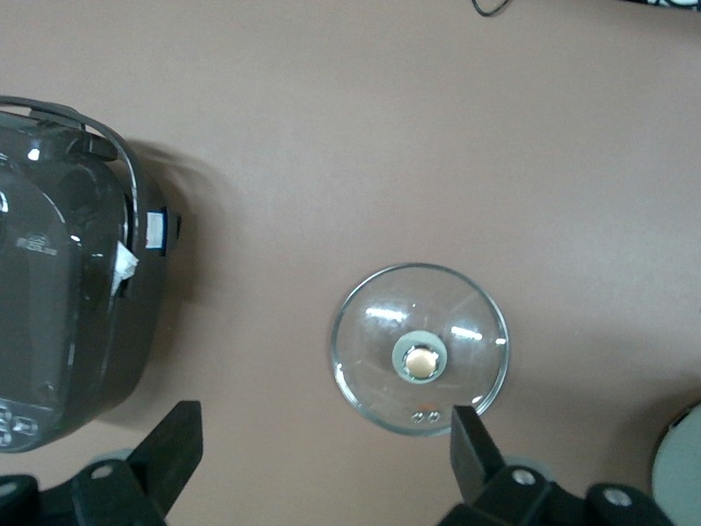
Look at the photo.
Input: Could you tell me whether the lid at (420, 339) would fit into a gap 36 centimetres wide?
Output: yes
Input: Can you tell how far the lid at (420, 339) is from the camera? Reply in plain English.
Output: Judging by eye, the lid at (420, 339) is 54.7 centimetres from the camera.
